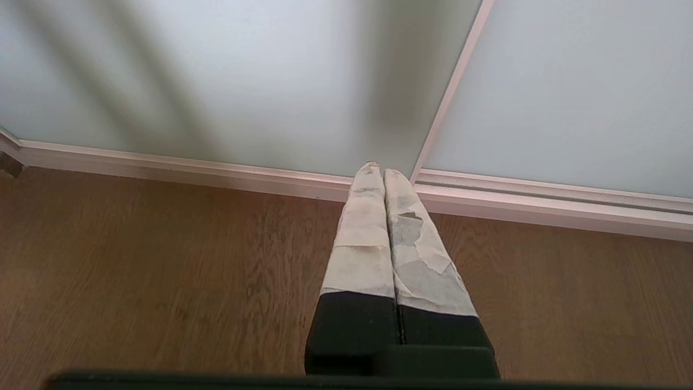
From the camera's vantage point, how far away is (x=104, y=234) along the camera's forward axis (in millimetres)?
708

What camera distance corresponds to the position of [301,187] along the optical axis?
2.434 ft

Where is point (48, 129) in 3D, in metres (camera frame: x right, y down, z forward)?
(-0.558, -0.125, 0.640)

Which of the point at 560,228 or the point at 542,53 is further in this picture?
the point at 560,228

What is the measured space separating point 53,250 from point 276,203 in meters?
0.45

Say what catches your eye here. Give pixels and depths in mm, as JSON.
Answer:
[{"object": "bottom rail", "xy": [542, 205], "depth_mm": 718}, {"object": "slanting frame bar", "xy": [451, 92], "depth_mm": 448}]

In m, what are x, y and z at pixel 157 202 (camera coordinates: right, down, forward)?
(-0.410, 0.014, 0.745)

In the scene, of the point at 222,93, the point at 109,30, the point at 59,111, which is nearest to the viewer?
the point at 109,30

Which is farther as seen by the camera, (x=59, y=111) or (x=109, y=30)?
(x=59, y=111)

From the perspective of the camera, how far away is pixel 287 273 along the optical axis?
69.9 cm

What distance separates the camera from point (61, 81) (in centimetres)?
50.7

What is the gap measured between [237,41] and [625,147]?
1.917 feet

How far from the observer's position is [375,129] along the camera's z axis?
54.1 centimetres

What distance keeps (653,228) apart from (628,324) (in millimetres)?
226

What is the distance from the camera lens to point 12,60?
0.48 meters

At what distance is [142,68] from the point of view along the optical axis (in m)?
0.47

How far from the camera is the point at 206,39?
0.41 m

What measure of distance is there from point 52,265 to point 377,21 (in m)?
0.76
